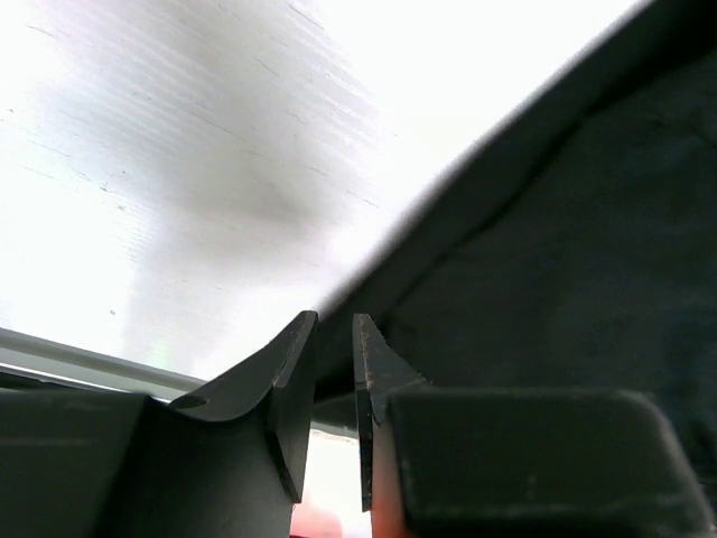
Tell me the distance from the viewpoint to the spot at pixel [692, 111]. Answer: Somewhere near 14.7 cm.
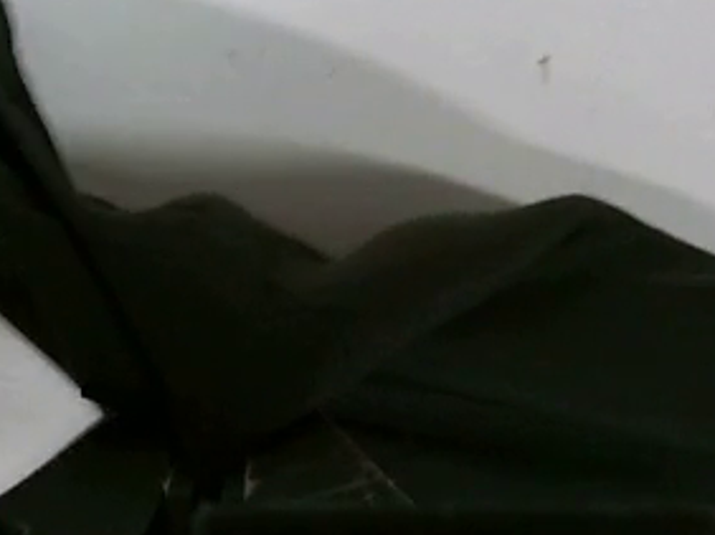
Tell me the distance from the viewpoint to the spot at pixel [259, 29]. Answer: Somewhere near 32.3 cm.
